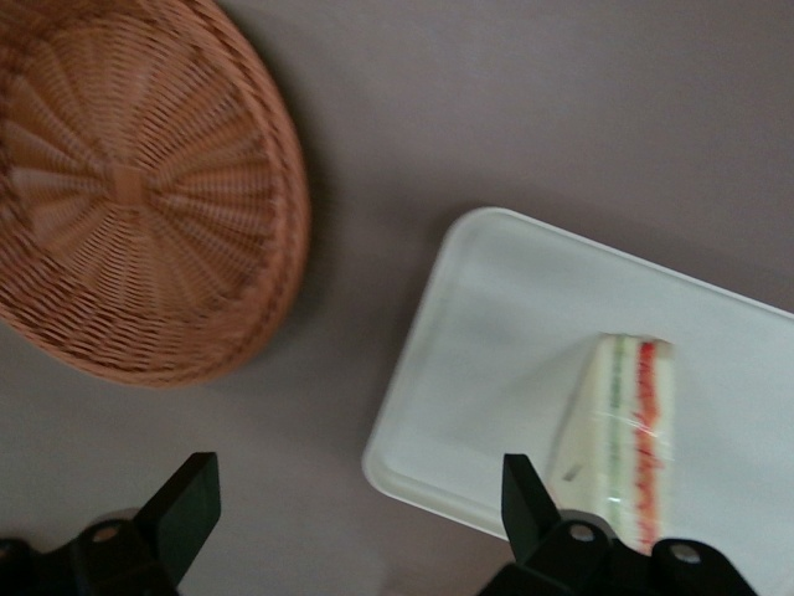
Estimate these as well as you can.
(1) How far forward along the gripper's axis does the basket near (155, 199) sit relative to the gripper's fingertips?
Solution: 213 mm
(2) The gripper should point straight at the basket. How far must it move in each in-plane direction?
Solution: left by 169 mm, up by 97 mm
